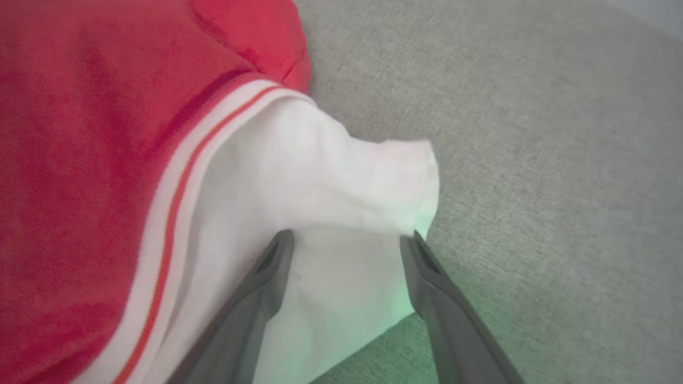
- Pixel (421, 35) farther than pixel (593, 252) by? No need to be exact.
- 4 cm.
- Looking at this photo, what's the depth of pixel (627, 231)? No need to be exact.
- 12 cm.
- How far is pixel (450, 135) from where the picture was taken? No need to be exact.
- 14 cm.
